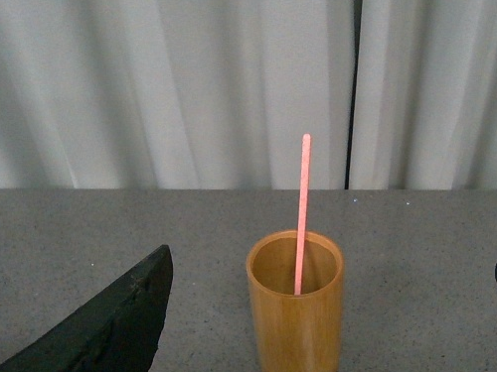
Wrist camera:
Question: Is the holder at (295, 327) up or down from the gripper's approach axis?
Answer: Down.

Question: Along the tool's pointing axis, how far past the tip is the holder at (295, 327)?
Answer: 12.7 centimetres.

